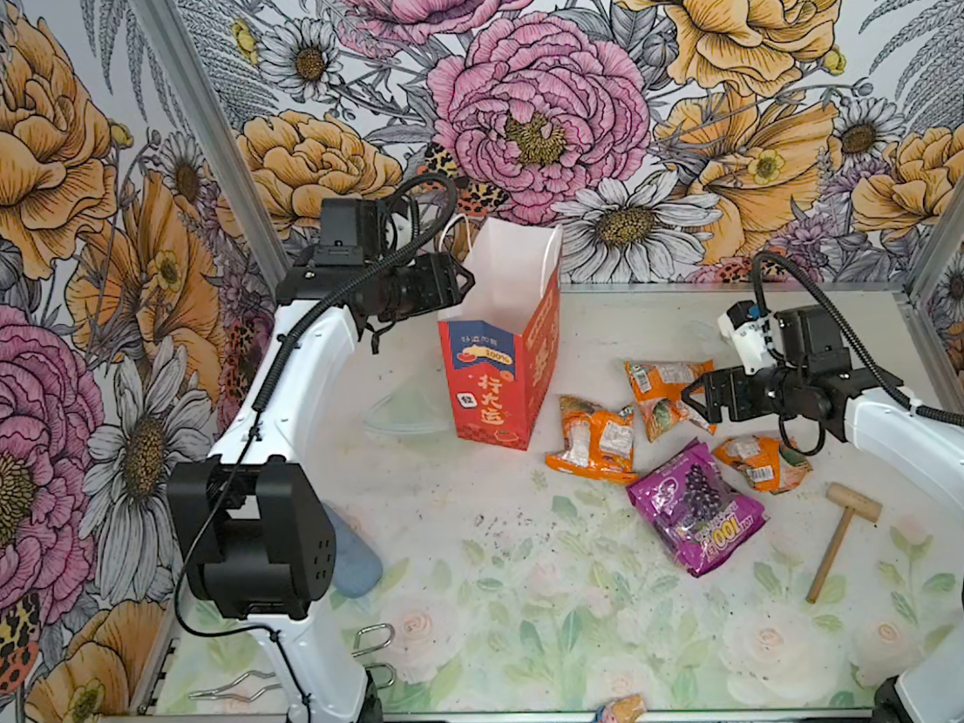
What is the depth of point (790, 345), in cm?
75.2
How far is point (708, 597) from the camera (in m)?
0.874
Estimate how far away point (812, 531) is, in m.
0.932
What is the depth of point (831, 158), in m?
1.070
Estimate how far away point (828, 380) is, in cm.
67.8
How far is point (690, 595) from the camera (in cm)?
87.8
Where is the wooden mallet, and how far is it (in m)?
(854, 503), 0.942 m
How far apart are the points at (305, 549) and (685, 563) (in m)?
0.520
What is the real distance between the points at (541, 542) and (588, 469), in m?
0.120
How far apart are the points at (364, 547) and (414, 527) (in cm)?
7.1
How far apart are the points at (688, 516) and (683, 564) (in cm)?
6.1
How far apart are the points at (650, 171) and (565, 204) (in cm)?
15.5
